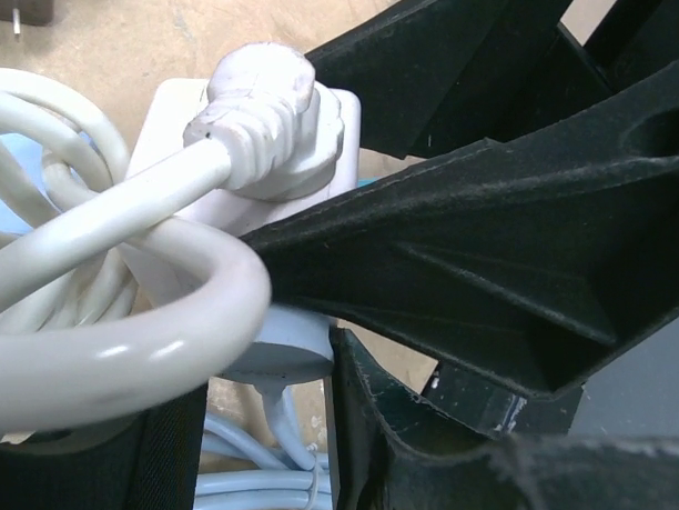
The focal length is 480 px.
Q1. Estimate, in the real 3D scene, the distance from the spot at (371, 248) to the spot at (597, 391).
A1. 338 mm

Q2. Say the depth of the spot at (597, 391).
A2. 360 mm

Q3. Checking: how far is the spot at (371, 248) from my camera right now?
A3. 92 mm

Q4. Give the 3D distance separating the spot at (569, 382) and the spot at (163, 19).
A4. 235 mm

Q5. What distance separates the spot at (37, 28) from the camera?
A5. 197 mm

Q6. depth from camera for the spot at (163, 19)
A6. 231 mm

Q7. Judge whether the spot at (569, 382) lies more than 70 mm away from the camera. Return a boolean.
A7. true

